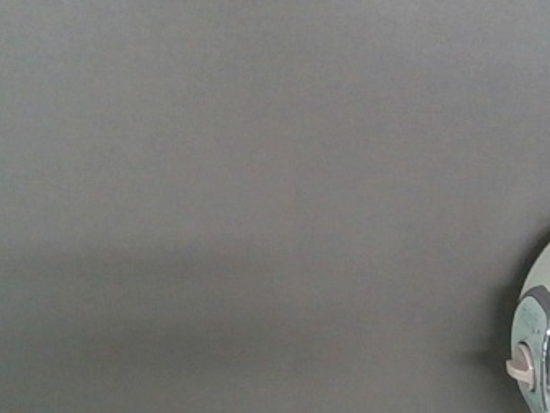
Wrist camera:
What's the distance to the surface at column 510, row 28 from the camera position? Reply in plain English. It's 20.4 inches away.
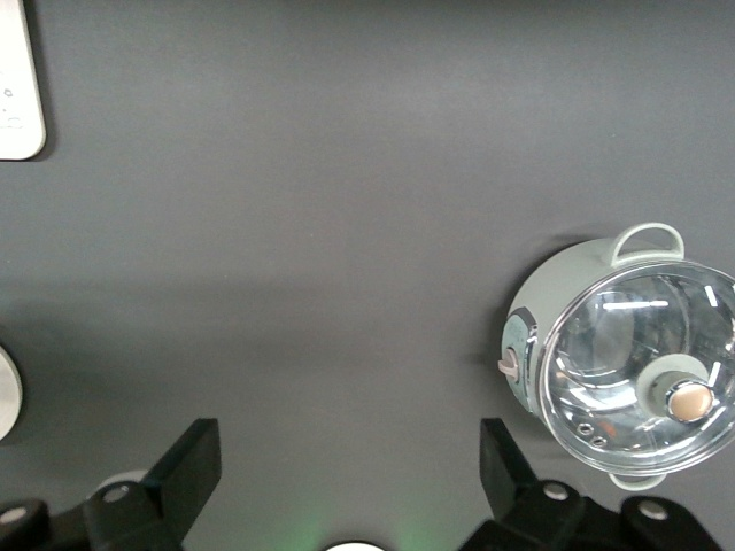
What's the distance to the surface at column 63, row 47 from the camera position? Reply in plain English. It's 19.8 inches away.
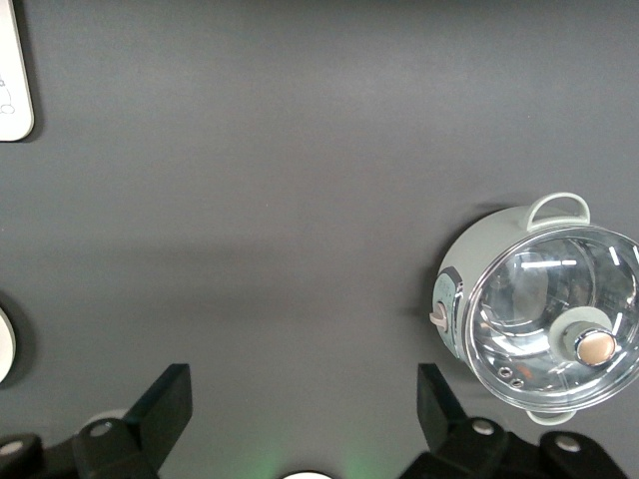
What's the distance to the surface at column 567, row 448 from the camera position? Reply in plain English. It's 3.7 inches away.
